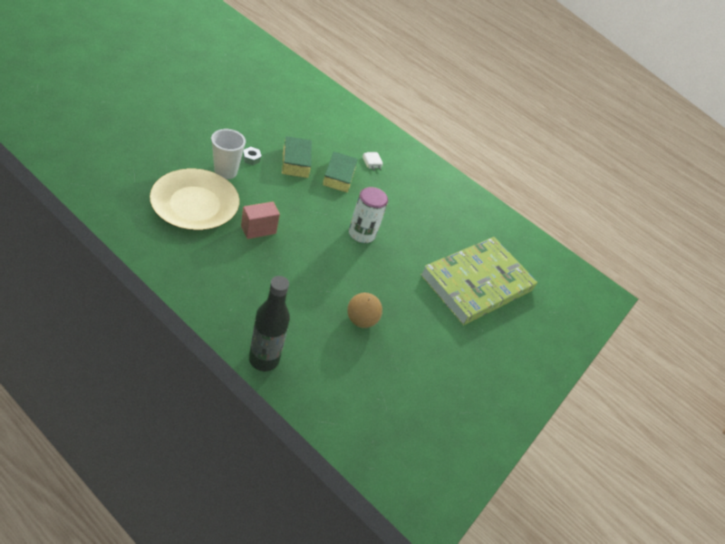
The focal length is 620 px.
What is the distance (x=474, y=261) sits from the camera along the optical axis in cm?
145.2

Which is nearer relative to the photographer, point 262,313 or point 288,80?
point 262,313

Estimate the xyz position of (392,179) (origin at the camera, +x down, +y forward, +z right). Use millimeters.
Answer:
(-240, 1624, 79)

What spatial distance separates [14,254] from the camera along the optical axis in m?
1.015

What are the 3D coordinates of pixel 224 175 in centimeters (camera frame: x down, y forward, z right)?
(-22.8, 147.1, -32.7)

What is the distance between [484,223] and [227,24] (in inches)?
40.25

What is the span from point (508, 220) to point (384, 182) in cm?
34.0

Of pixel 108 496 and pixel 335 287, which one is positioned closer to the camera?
pixel 335 287

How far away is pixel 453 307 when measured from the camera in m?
1.372

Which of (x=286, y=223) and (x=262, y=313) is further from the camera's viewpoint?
(x=286, y=223)

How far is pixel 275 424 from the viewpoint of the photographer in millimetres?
685

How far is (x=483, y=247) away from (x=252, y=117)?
2.302 feet

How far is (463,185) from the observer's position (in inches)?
66.05

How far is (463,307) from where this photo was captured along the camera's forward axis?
1351mm

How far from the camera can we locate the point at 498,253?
148.9 cm

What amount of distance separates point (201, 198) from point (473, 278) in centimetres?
64.6

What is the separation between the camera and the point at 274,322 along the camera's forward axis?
1064 millimetres
